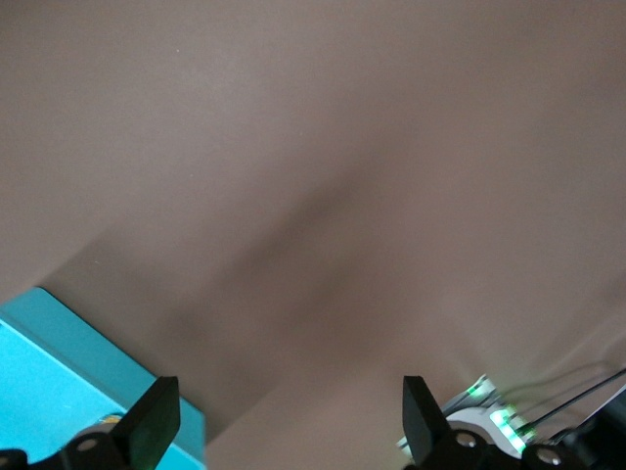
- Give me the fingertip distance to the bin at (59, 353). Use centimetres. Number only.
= 37.4
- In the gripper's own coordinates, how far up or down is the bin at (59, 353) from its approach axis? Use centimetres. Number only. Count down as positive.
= 8.5
